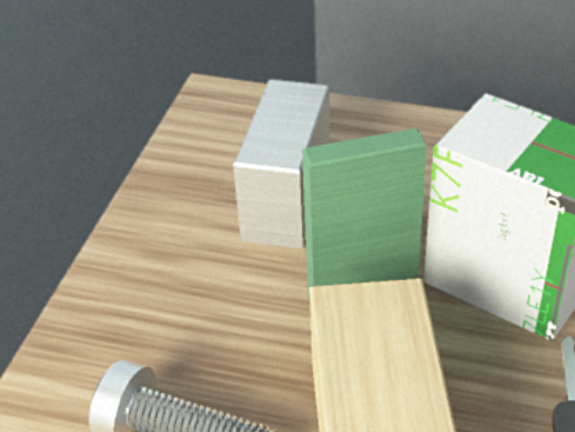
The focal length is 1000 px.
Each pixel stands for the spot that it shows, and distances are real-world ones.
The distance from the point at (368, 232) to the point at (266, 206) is 59 mm.
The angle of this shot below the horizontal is 42°.
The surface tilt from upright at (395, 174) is 0°.
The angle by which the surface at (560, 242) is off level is 90°.
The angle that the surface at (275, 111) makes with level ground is 0°.
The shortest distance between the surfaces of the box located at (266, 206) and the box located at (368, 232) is 29 mm.
